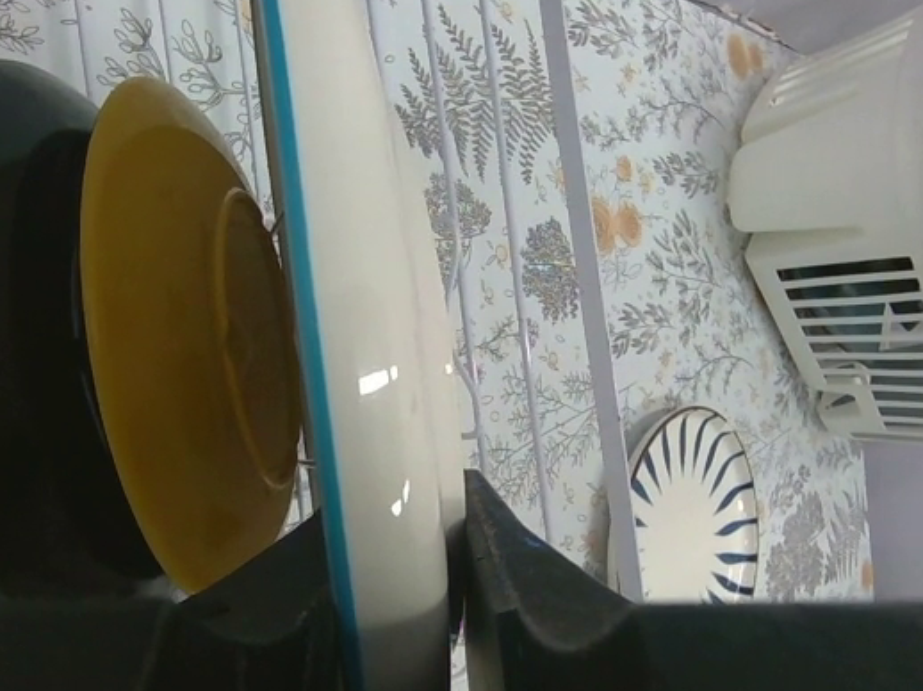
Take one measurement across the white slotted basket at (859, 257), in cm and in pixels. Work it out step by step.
Real size ≈ 35.4 cm
Edges: (870, 32), (870, 437)
Size in pixels = 437 - 32 = 405 px
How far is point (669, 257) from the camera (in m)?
0.514
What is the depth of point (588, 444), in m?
0.440
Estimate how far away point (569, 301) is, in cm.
43.0
